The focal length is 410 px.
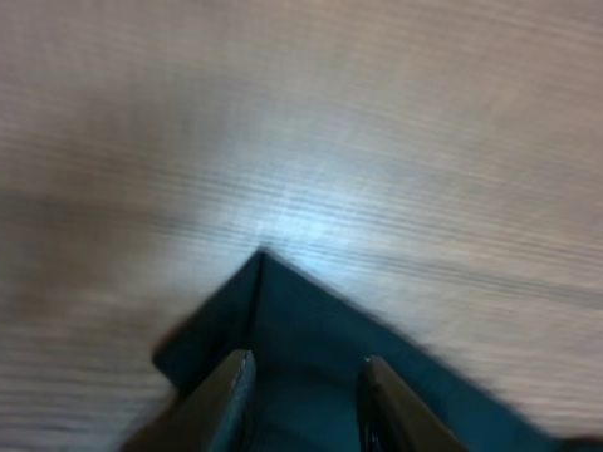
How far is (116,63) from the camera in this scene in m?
0.15

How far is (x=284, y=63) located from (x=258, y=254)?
80 mm

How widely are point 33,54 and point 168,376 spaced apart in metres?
0.13

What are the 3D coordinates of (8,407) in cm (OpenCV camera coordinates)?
(-10.0, 6.2, 13.9)

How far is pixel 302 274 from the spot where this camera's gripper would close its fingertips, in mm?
74

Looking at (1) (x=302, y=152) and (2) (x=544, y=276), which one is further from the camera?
(2) (x=544, y=276)

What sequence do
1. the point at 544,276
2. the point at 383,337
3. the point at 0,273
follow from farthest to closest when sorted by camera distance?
the point at 544,276 → the point at 383,337 → the point at 0,273

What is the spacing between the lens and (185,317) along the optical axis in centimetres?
15.5

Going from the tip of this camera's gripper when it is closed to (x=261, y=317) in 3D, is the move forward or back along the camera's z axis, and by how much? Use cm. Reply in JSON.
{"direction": "forward", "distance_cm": 6.9}

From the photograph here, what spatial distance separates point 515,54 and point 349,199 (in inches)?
4.61

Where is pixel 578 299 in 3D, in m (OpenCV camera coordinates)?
(0.143, 0.038, 0.206)

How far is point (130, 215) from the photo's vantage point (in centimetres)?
15.2

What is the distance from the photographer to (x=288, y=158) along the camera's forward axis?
0.17m

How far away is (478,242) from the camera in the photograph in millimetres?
191

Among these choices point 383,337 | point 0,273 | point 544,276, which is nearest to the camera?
point 0,273

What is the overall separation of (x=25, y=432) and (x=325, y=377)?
0.362 feet

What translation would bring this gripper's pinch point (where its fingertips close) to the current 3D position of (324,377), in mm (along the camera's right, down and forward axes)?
(9, 30, 77)

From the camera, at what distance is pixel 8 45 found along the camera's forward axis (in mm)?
144

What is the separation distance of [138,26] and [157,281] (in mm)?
97

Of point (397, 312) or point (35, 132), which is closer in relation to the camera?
point (35, 132)

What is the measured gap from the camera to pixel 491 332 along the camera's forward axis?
0.626 ft

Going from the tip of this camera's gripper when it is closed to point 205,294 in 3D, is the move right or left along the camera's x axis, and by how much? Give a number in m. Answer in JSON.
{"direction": "left", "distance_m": 0.038}

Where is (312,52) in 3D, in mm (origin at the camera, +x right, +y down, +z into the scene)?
(5, -74, 173)

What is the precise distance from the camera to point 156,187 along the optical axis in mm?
155

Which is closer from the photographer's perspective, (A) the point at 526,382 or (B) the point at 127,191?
(B) the point at 127,191

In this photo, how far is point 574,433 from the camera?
20.2 centimetres

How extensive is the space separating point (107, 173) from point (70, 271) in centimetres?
3.7
